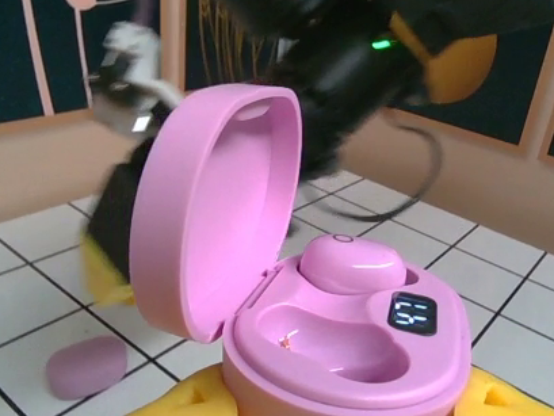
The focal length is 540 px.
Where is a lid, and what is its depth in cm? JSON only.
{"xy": [218, 180], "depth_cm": 9.6}
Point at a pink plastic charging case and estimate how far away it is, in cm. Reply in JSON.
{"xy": [346, 396], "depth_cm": 6.9}
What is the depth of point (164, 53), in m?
0.733
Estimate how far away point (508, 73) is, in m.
0.759
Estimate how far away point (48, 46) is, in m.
0.601
